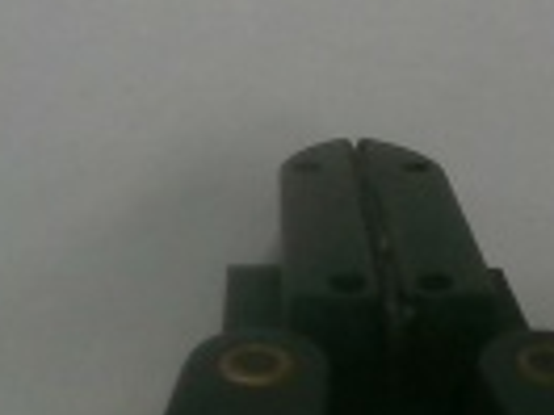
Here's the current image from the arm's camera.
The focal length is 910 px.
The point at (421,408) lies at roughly seventy-six millimetres from the camera.
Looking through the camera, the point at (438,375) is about seventy-six millimetres away.
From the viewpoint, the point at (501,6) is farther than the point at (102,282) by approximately twenty-seven millimetres.
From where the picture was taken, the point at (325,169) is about ninety-four millimetres away.
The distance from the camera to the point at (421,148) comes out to one hundred twenty-four millimetres.
